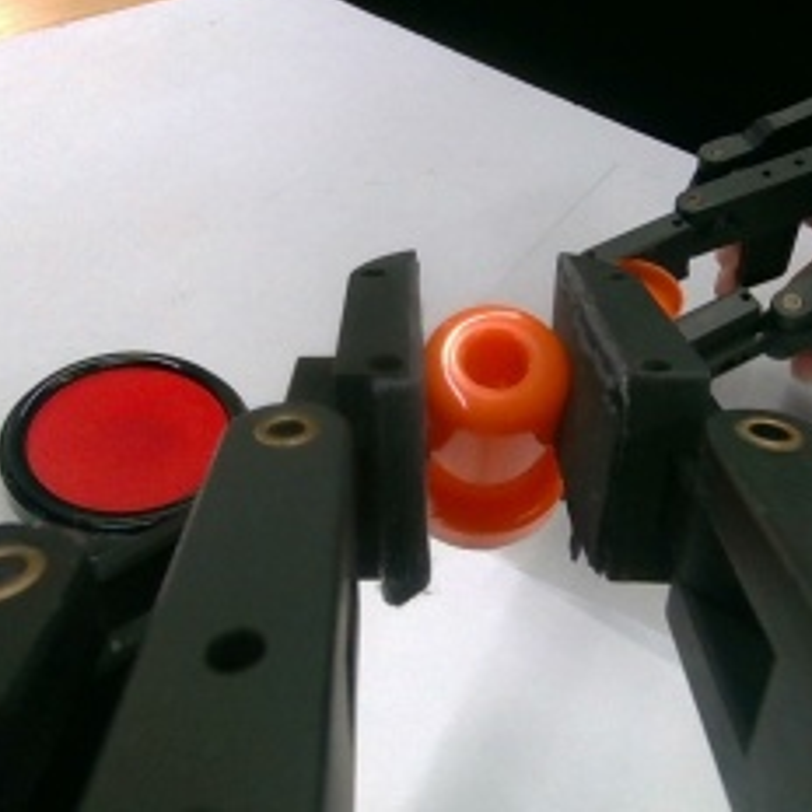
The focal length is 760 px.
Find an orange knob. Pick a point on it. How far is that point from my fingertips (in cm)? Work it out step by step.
Where the fingertips would meet: pixel (467, 359), depth ≈ 10.8 cm
Orange knob: pixel (491, 351), depth ≈ 10.2 cm
Forward = object depth - fingertip depth = 10.2 - 10.8 = -0.6 cm
Right of the fingertips ≈ 0.3 cm
Down from the fingertips ≈ -0.1 cm
Distance = √(forward² + right² + down²) = √((-0.6)² + 0.3² + (-0.1)²) = 0.7 cm
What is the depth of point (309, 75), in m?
0.445
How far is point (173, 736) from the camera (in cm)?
4.5
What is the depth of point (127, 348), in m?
0.258
